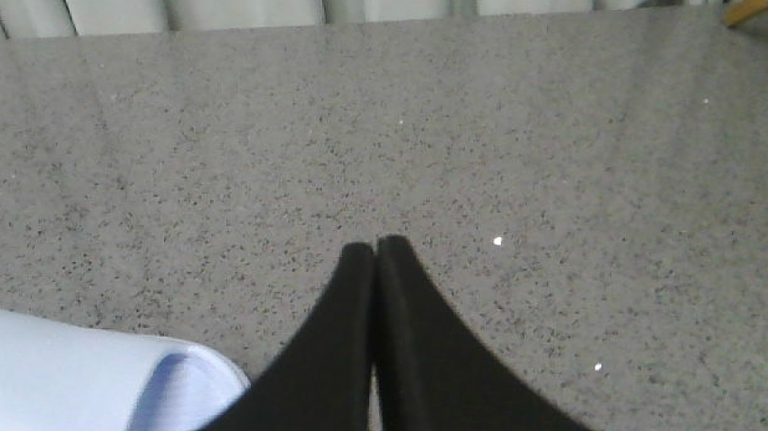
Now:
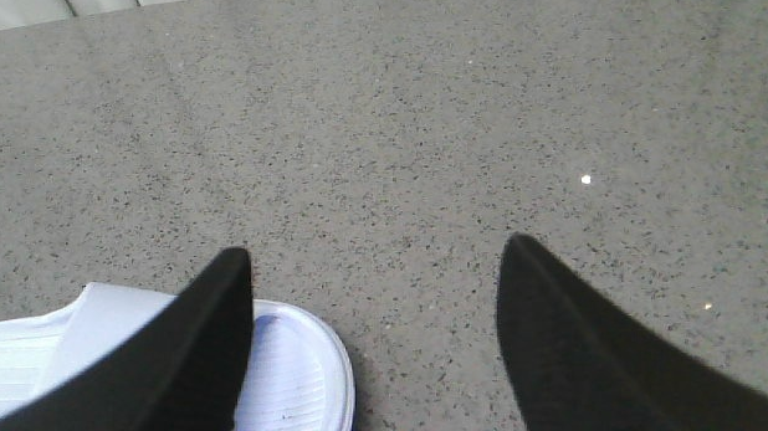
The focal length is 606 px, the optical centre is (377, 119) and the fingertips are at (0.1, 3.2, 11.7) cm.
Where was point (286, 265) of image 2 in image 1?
[201, 305]
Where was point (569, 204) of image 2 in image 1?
[481, 262]
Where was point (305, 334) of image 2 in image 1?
[214, 375]
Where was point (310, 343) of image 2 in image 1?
[218, 384]
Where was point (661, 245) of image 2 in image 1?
[561, 306]
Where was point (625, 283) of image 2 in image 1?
[526, 340]
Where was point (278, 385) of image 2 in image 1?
[184, 424]
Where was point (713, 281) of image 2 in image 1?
[604, 343]
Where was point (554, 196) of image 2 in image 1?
[468, 255]
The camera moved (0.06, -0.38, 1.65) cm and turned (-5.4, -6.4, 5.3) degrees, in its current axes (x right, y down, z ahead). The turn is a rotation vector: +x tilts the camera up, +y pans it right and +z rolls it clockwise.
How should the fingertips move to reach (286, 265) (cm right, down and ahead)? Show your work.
Match in image 1: (201, 305)
Lens distortion: small
Corrected for the turn = (201, 305) rotated by (5.4, 6.4, -5.3) degrees = (290, 252)
Shift in y = 252 − 265 = -13 px
Pixels from centre = 252 − 119 = 133 px
Depth = (focal length × move down − pixels from centre × move ahead) / shift = (606 × (-0.38) − 133 × 1.65) / (-13) = (-230.28 − 219.45) / (-13) = -449.73 / (-13) = 34.6 cm
Right of the camera = (x − centre x) × depth / focal length = (286 − 377) × 34.6 / 606 = -5.2 cm
Down from the camera = (y − centre y) × depth / focal length = (265 − 119) × 34.6 / 606 = 8.3 cm
Offset = (right, down, depth) − fingertips = (-5.2, 8.3, 34.6) − (0.1, 3.2, 11.7) = (-5.3, 5.1, 22.9) cm
Would the fingertips close on that exact spot? no
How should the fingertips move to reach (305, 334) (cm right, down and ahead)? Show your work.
Match in image 1: (214, 375)
Lens distortion: small, but the parallax is too slight for a reliable depth
Estimated depth ≈ 28.2 cm
Right of the camera = (x − centre x) × depth / focal length = (305 − 377) × 28.2 / 606 = -3.4 cm
Down from the camera = (y − centre y) × depth / focal length = (334 − 119) × 28.2 / 606 = 10.0 cm
Offset = (right, down, depth) − fingertips = (-3.4, 10.0, 28.2) − (0.1, 3.2, 11.7) = (-3.5, 6.8, 16.5) cm
Would the fingertips close on that exact spot? no
